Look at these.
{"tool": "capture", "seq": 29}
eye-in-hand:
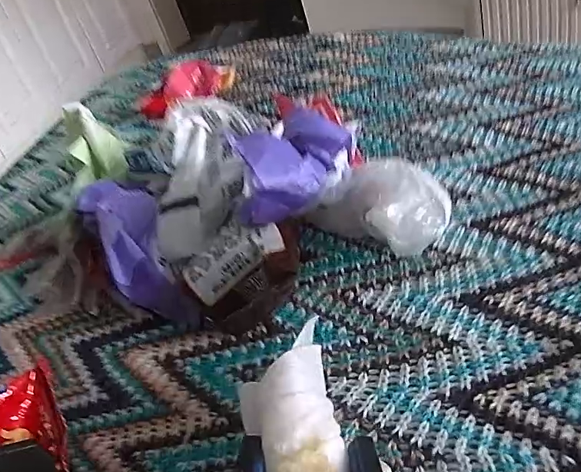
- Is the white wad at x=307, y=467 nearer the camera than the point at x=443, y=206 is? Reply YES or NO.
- YES
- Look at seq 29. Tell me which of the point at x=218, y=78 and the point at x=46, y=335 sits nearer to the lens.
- the point at x=46, y=335
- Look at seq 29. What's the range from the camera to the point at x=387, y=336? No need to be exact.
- 16 cm
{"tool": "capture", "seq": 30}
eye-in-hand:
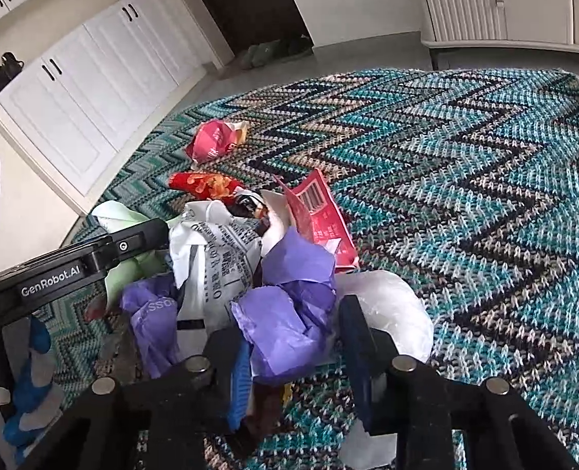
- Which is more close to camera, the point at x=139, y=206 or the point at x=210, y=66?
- the point at x=139, y=206
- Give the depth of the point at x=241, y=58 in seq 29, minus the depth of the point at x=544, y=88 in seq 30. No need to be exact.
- 25 cm
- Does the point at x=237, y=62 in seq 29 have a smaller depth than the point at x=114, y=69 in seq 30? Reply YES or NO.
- YES
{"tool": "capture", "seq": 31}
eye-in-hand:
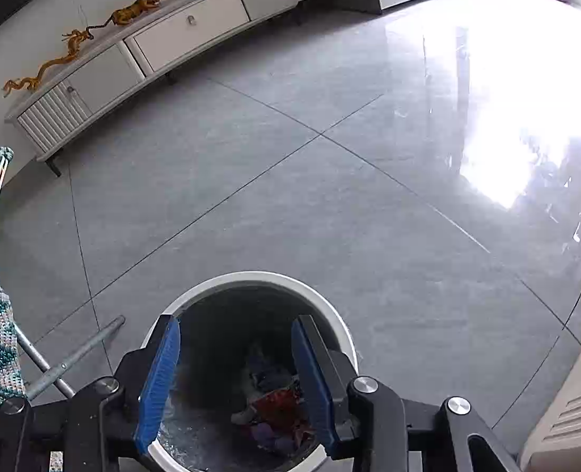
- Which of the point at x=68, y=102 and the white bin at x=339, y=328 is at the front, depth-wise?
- the white bin at x=339, y=328
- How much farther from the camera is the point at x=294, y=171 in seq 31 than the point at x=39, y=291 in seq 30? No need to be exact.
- 73 cm
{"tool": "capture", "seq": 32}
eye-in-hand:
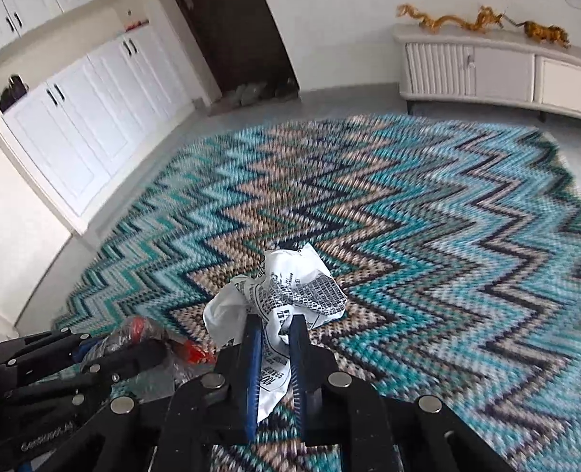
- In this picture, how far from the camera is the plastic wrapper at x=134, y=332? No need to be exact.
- 17 cm
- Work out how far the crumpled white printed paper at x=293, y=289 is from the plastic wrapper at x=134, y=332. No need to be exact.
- 11 cm
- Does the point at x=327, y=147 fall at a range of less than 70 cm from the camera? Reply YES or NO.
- YES
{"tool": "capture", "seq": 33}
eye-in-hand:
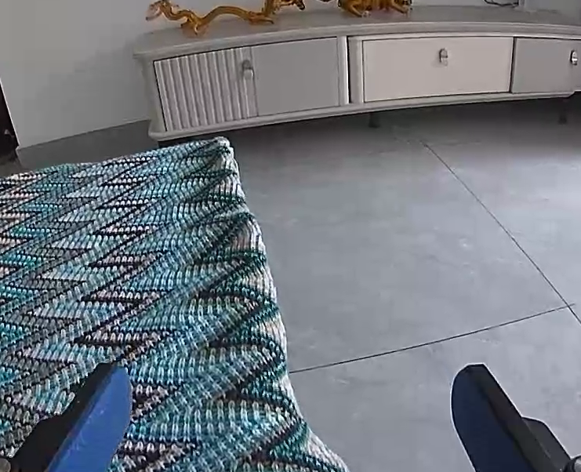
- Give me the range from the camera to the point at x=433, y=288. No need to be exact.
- 99 cm
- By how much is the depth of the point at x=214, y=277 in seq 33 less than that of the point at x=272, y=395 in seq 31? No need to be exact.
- 10 cm
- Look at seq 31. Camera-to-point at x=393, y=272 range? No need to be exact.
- 61 cm
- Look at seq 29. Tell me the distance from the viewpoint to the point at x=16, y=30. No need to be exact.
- 169 cm
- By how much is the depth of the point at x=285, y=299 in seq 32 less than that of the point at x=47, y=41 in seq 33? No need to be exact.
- 133 cm
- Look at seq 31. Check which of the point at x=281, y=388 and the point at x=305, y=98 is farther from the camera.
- the point at x=305, y=98
